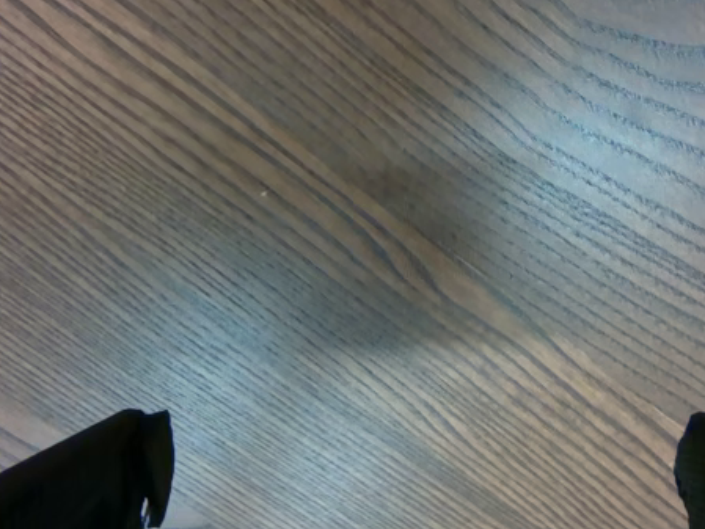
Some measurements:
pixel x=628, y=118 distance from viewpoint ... 16.4 centimeters
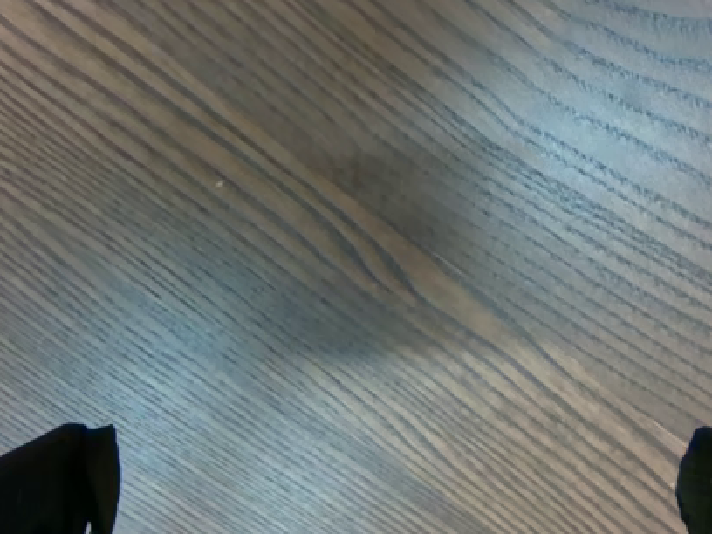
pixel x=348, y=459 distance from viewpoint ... 21.3 centimeters
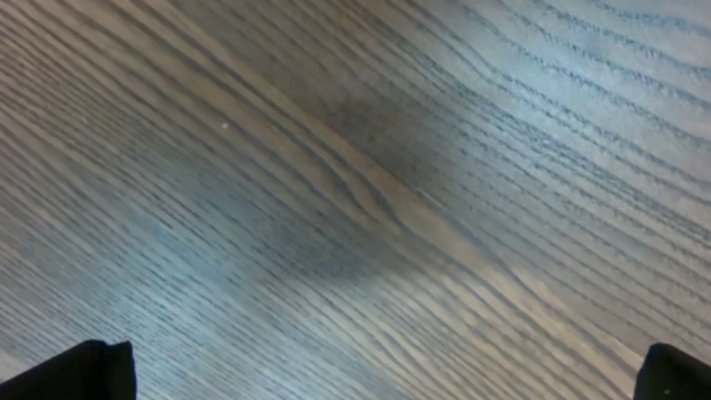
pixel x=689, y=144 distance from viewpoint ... 17.9 centimeters
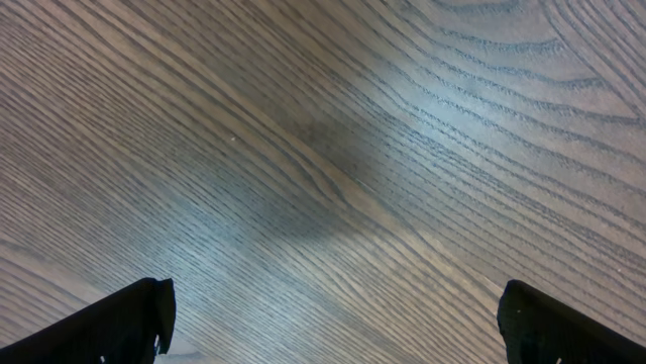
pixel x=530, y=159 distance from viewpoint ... 18.3 centimeters
